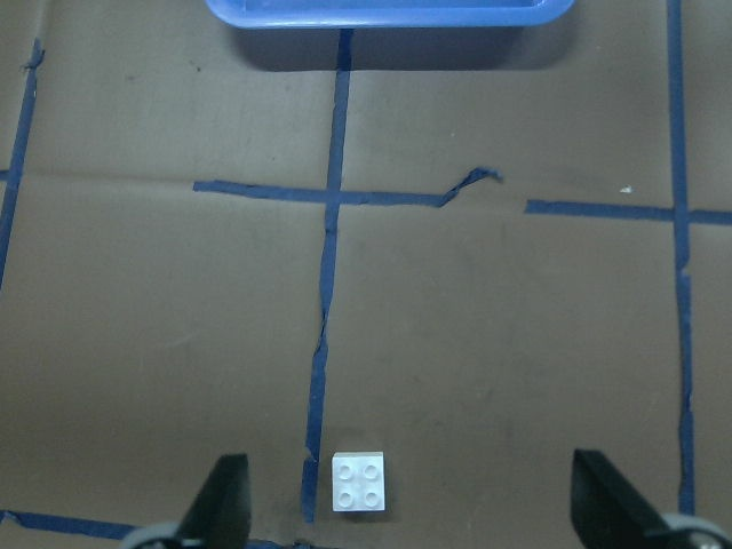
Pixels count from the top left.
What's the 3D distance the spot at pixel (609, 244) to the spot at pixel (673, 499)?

0.167 m

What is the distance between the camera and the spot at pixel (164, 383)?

0.361 m

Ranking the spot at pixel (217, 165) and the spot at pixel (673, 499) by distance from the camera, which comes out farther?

the spot at pixel (217, 165)

